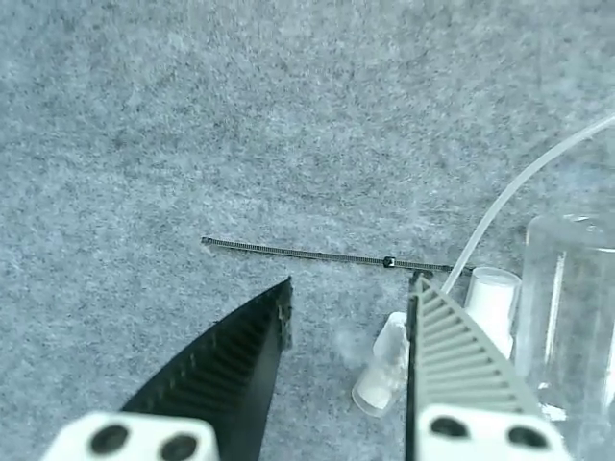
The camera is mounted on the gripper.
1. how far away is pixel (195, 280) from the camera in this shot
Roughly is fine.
Somewhere near 19 cm.
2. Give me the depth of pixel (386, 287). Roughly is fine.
About 18 cm.
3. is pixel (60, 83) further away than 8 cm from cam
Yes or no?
yes
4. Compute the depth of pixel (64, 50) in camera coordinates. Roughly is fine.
It's roughly 17 cm from the lens.
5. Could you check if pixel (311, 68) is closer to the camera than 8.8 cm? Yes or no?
no
